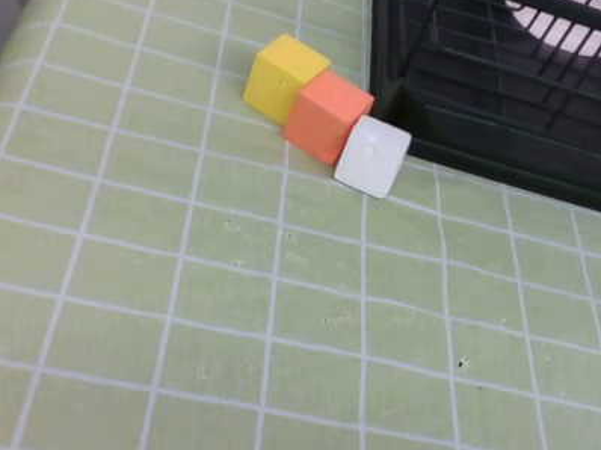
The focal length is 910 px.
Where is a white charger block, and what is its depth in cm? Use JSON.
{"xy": [376, 147], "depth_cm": 51.9}
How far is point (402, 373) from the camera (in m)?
0.455
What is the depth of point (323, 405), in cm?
42.6
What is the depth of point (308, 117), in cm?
53.0
